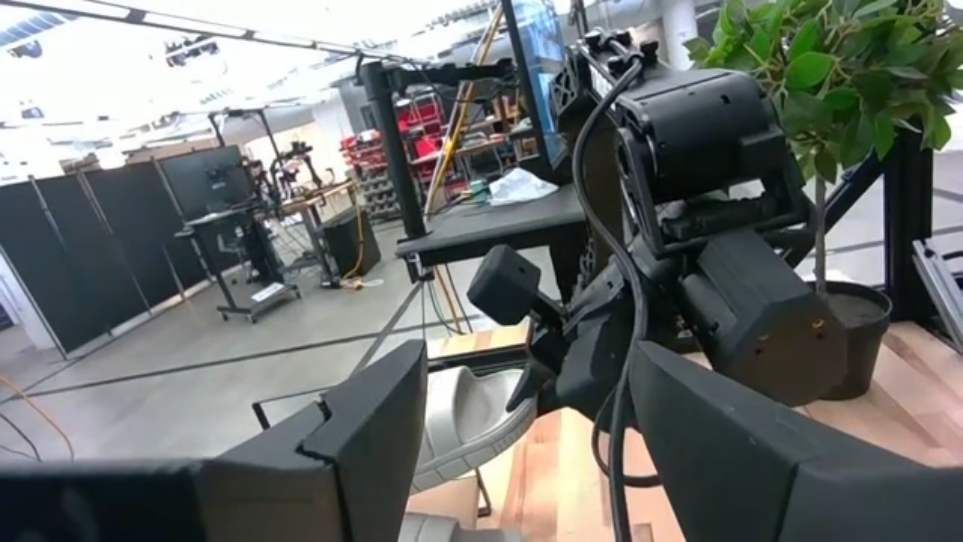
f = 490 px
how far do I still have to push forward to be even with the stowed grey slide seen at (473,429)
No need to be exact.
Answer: Roughly 20 centimeters.
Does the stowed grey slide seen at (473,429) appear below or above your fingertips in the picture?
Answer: Below.
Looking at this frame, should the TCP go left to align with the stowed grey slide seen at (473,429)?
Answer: yes
